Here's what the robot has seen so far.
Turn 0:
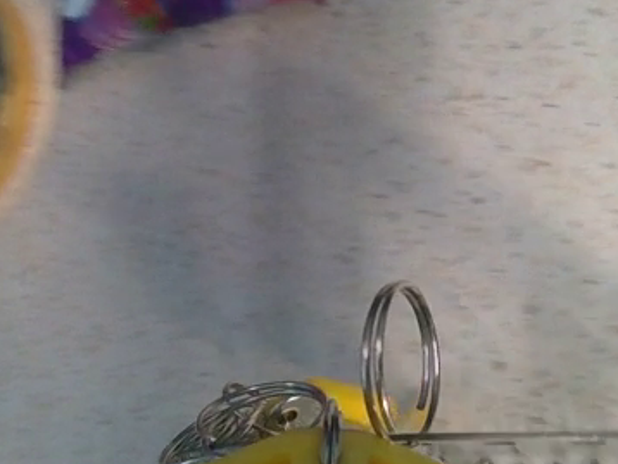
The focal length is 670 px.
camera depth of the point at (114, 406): 0.331 m
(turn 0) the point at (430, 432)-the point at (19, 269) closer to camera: the point at (430, 432)
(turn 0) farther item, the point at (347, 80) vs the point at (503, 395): the point at (347, 80)
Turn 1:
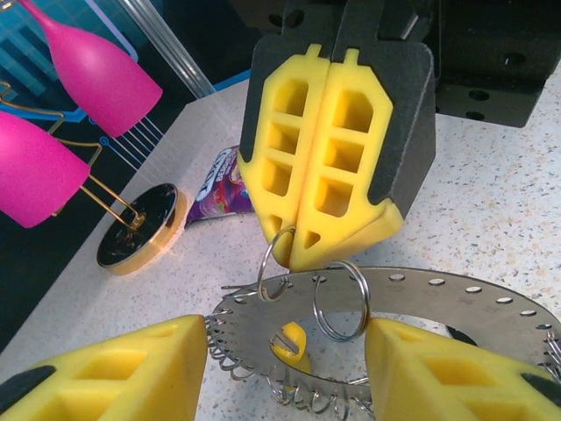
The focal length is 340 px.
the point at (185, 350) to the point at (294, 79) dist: 0.076 m
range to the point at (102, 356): 0.070 m
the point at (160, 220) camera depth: 0.465 m
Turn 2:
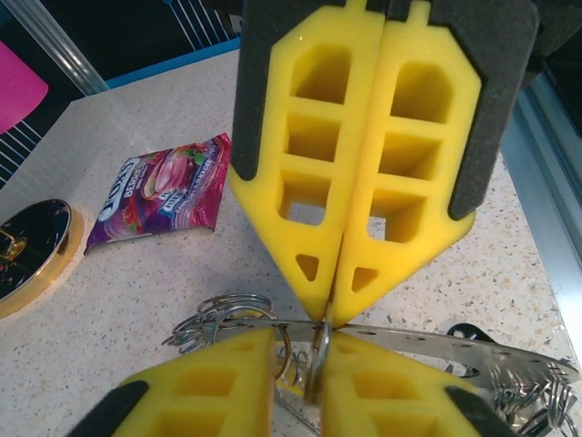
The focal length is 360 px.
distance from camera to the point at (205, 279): 0.309 m
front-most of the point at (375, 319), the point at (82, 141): the point at (375, 319)
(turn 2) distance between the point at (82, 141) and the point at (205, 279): 0.423 m
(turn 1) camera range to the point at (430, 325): 0.215 m
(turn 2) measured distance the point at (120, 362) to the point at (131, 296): 0.062 m
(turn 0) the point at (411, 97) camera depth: 0.274 m
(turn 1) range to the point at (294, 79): 0.096 m
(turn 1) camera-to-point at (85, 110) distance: 0.367 m
